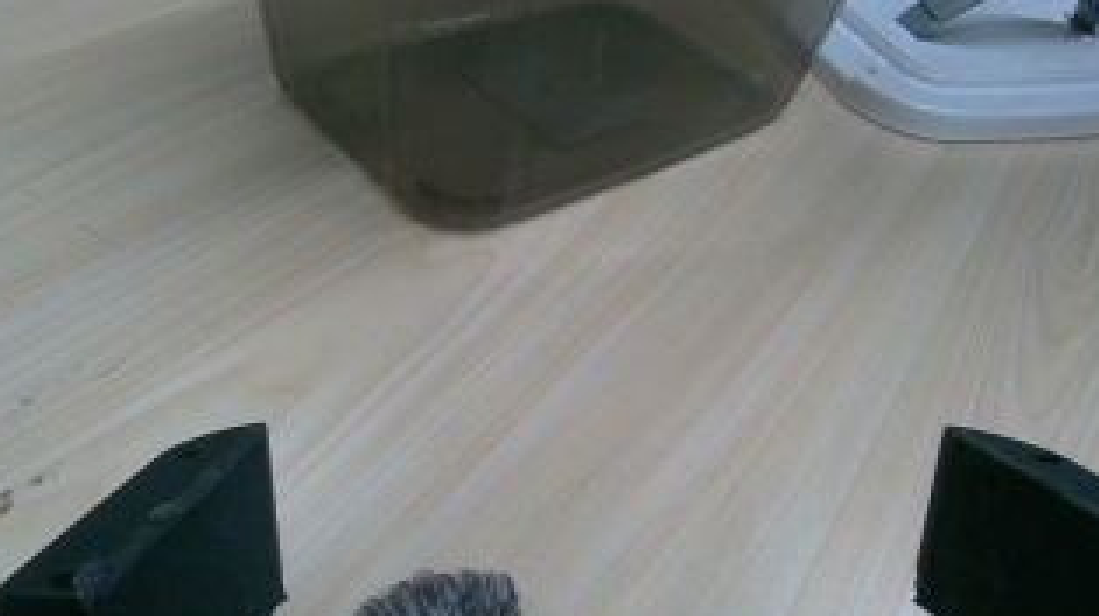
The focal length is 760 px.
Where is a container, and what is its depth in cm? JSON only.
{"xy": [502, 99], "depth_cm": 21.6}
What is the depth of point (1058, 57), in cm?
36.9
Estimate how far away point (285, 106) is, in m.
0.288
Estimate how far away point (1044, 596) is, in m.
0.073
